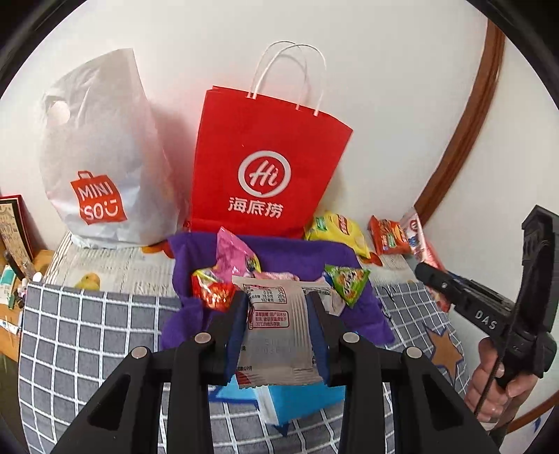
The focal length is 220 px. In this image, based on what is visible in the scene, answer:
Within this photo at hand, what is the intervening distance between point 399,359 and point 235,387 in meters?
0.235

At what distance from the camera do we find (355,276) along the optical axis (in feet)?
1.138

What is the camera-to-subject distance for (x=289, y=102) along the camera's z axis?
339 mm

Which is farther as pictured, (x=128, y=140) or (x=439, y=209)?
(x=439, y=209)

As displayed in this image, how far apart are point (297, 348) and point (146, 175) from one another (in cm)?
27.9

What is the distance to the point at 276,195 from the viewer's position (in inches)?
14.20

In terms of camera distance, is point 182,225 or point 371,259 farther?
point 371,259

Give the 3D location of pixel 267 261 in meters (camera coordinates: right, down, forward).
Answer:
(-0.016, 0.035, 0.402)

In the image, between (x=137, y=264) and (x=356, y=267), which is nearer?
(x=137, y=264)

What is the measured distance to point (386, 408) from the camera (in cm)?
23.7

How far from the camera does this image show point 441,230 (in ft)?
1.839

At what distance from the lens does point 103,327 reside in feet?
0.682

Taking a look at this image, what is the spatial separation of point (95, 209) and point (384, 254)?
0.683 meters

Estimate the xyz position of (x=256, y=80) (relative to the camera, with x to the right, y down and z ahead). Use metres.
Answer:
(-0.034, -0.286, 0.300)

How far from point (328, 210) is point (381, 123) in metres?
0.271

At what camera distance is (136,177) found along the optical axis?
235 mm

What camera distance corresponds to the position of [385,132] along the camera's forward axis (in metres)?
0.423

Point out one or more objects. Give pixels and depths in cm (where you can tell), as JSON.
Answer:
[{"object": "silver-grey snack packet", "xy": [276, 328], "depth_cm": 11.6}, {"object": "checked bedding", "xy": [87, 335]}, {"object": "blue box", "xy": [300, 398], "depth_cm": 19.0}, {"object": "red paper bag", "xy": [266, 168], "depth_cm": 32.2}, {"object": "white plastic bag", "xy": [101, 164], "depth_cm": 19.6}]
